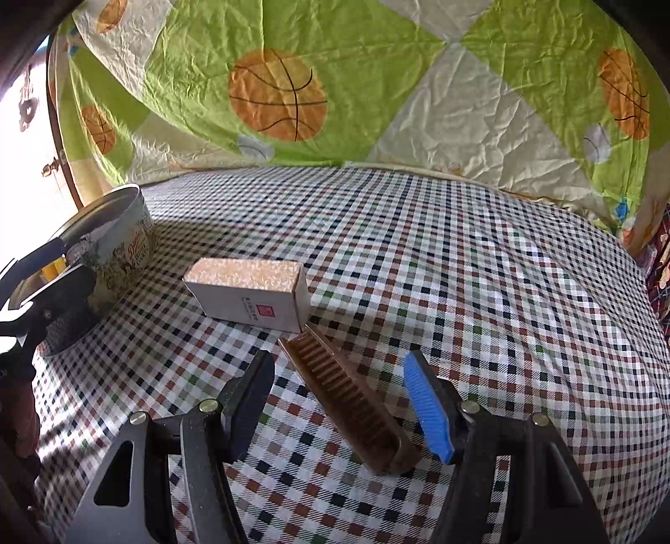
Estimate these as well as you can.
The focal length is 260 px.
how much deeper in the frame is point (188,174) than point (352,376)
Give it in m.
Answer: 0.307 meters
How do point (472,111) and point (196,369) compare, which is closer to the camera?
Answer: point (196,369)
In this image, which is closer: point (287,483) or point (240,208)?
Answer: point (287,483)
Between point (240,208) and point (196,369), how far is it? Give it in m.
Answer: 0.217 meters
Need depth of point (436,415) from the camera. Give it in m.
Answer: 0.074 meters
